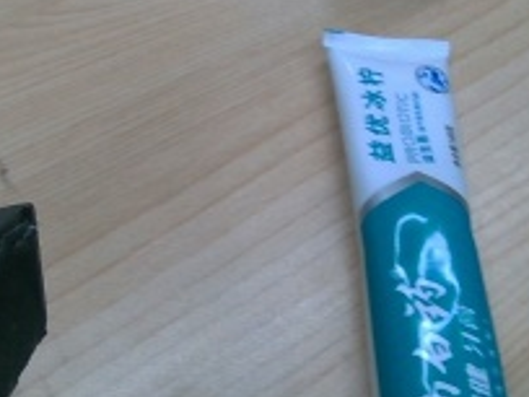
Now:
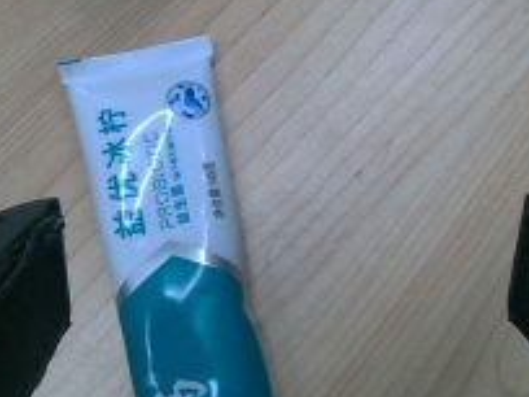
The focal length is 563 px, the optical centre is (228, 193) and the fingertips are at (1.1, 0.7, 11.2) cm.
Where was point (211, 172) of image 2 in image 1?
[451, 133]
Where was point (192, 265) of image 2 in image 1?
[437, 193]
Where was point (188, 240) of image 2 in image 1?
[432, 174]
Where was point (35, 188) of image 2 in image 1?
[274, 125]
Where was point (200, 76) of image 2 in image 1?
[442, 67]
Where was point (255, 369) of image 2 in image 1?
[482, 293]
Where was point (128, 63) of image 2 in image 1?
[380, 45]
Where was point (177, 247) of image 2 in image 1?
[424, 177]
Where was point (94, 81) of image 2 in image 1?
[353, 50]
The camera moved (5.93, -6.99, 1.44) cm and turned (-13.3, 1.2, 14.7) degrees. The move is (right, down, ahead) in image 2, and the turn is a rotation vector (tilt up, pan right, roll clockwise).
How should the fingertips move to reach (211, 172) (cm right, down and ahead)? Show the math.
Same point in image 1: (451, 133)
Lens distortion: small
Corrected for the turn = (451, 133) rotated by (13.3, -1.2, -14.7) degrees = (411, -61)
Shift in y = -61 - 172 = -233 px
Pixels from centre = -61 - 193 = -254 px
Depth = (focal length · move down - pixels from centre · move ahead) / shift = (563 · (-6.99) - (-254) · 1.44) / (-233) = (-3935.37 - (-365.76)) / (-233) = -3569.61 / (-233) = 15.3 cm
Right of the camera = (x - centre x) · depth / focal length = (211 - 228) · 15.3 / 563 = -0.5 cm
Down from the camera = (y - centre y) · depth / focal length = (172 - 193) · 15.3 / 563 = -0.6 cm
Offset = (right, down, depth) - fingertips = (-0.5, -0.6, 15.3) - (1.1, 0.7, 11.2) = (-1.6, -1.3, 4.1) cm
Would closing now pinch that exact spot? no
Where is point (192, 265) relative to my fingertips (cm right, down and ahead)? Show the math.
Same point in image 1: (437, 193)
Lens distortion: small
Corrected for the turn = (437, 193) rotated by (13.3, -1.2, -14.7) degrees = (407, 8)
Shift in y = 8 - 265 = -257 px
Pixels from centre = 8 - 193 = -185 px
Depth = (focal length · move down - pixels from centre · move ahead) / shift = (563 · (-6.99) - (-185) · 1.44) / (-257) = (-3935.37 - (-266.4)) / (-257) = -3668.97 / (-257) = 14.3 cm
Right of the camera = (x - centre x) · depth / focal length = (192 - 228) · 14.3 / 563 = -0.9 cm
Down from the camera = (y - centre y) · depth / focal length = (265 - 193) · 14.3 / 563 = 1.8 cm
Offset = (right, down, depth) - fingertips = (-0.9, 1.8, 14.3) - (1.1, 0.7, 11.2) = (-2.0, 1.1, 3.1) cm
Would closing now pinch that exact spot? no
